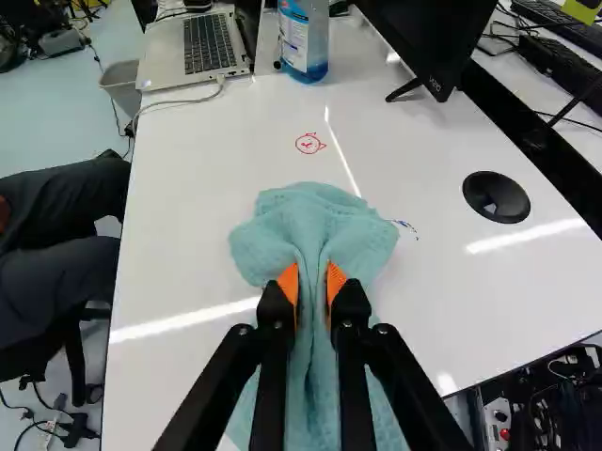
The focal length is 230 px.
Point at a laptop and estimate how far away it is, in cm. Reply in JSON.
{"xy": [198, 47], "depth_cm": 49.0}
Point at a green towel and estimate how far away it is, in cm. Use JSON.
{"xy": [310, 225], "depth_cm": 21.4}
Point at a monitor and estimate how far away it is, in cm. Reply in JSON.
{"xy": [434, 35], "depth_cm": 32.2}
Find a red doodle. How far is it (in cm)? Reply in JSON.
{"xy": [308, 145], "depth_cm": 36.2}
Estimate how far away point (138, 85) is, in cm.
42.6
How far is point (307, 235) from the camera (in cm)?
20.7
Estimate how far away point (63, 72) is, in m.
1.94
